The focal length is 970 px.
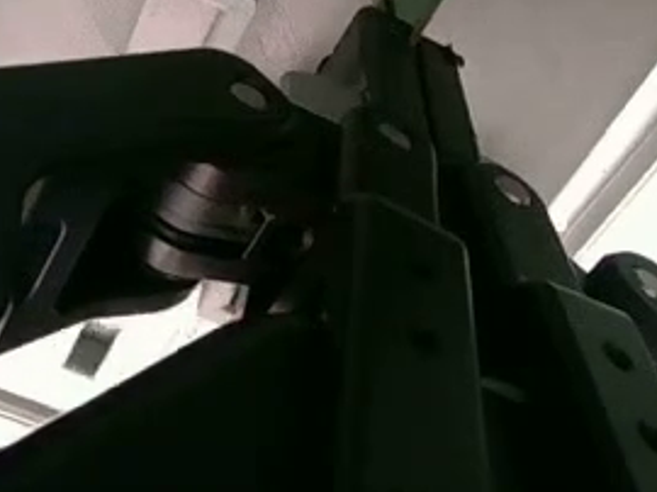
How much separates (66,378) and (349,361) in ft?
0.593

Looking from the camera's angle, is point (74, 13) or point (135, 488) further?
point (74, 13)

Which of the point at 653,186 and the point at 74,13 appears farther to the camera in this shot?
the point at 653,186

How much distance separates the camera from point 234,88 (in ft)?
0.374

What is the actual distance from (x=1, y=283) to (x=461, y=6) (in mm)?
116

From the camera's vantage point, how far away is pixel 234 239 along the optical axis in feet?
0.373

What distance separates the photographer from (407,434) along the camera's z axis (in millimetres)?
76

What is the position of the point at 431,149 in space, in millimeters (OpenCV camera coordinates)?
(13, -12, 123)

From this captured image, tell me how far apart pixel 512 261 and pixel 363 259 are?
24 millimetres

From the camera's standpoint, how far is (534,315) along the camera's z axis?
100 mm

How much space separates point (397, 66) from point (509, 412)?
0.063 m

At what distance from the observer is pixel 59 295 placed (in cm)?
10.5

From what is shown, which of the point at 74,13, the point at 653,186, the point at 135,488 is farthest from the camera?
the point at 653,186

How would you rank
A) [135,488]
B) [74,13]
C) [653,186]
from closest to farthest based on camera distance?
[135,488] → [74,13] → [653,186]

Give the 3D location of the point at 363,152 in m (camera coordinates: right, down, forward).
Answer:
(0.004, -0.011, 0.114)

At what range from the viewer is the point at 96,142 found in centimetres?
9.6

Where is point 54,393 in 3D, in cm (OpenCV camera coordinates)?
(-6.9, 3.7, 25.1)

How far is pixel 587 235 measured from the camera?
21.1 cm

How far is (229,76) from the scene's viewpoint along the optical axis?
4.55 inches

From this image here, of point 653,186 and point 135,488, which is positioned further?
point 653,186

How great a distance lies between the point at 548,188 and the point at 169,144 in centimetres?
11.2

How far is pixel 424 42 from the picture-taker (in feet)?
0.504
